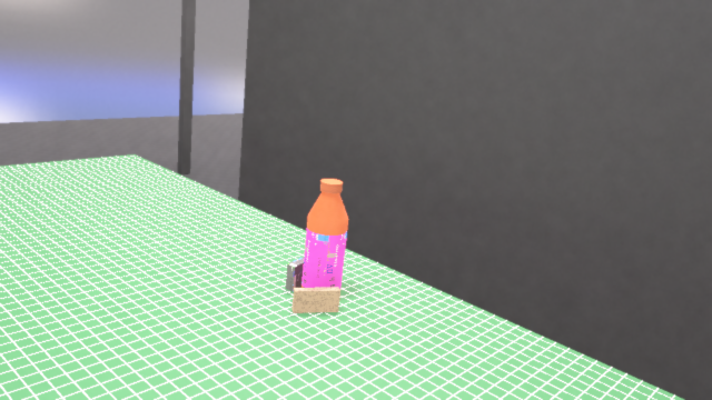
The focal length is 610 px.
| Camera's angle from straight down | 74 degrees |
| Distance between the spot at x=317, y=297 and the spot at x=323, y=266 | 4.6 centimeters |
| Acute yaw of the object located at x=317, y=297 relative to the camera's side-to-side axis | 15 degrees |
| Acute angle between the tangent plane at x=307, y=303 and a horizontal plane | 90 degrees |
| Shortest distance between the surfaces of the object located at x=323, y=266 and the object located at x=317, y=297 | 1.8 centimeters |
